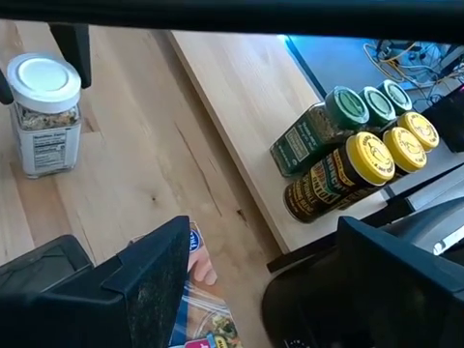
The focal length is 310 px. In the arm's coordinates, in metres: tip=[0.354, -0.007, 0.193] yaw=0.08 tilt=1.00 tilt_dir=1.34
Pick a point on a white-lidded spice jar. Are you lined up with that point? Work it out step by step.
White-lidded spice jar: pixel (43, 80)
Where the gripper would land if lowered vertically: (141, 314)
Gap right in the image ≈ -0.109 m
Gap up in the image ≈ 0.125 m
Image right, in the arm's axes = (cos(yaw), sin(yaw)) = (cos(0.08), sin(0.08)) = (0.997, 0.080)
Image up, in the arm's axes = (-sin(yaw), cos(yaw)) = (-0.080, 0.997)
Move = gap right × image right + gap up × image up = -0.109 × (0.997, 0.080) + 0.125 × (-0.080, 0.997) = (-0.119, 0.116) m
New position = tip + move = (0.354, -0.007) + (-0.119, 0.116) = (0.235, 0.109) m
Length of the move = √((-0.119)² + 0.116²) = 0.166 m
Lined up (within 0.02 m)? 0.166 ≥ 0.02, so no
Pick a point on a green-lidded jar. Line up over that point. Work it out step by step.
Green-lidded jar: pixel (336, 117)
Where the gripper would land if lowered vertically: (141, 314)
Gap right in the image ≈ 0.127 m
Gap up in the image ≈ 0.162 m
Image right, in the arm's axes = (cos(yaw), sin(yaw)) = (cos(0.08), sin(0.08)) = (0.997, 0.080)
Image up, in the arm's axes = (-sin(yaw), cos(yaw)) = (-0.080, 0.997)
Move = gap right × image right + gap up × image up = 0.127 × (0.997, 0.080) + 0.162 × (-0.080, 0.997) = (0.114, 0.172) m
New position = tip + move = (0.354, -0.007) + (0.114, 0.172) = (0.468, 0.165) m
Length of the move = √(0.114² + 0.172²) = 0.206 m
Lined up before moving (within 0.02 m)? 0.206 ≥ 0.02, so no
